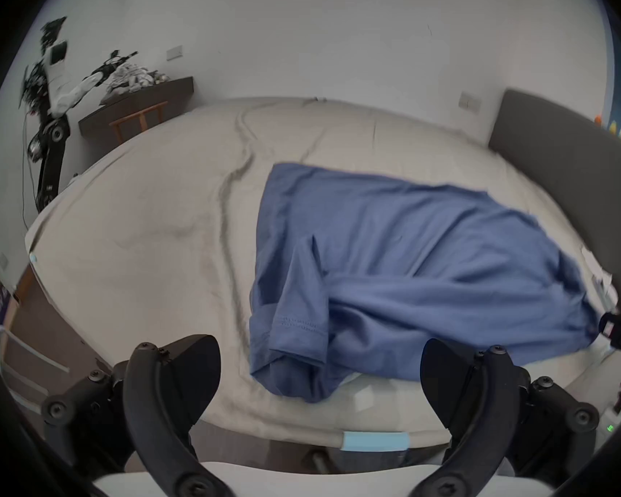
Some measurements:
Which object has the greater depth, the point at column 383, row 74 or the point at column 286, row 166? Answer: point at column 383, row 74
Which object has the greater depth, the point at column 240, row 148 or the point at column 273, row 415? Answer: point at column 240, row 148
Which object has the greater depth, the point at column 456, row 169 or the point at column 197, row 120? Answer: point at column 197, row 120
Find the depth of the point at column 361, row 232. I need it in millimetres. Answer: 250
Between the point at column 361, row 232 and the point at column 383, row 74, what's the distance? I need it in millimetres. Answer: 1298
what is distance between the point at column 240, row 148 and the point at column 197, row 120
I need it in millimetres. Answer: 520
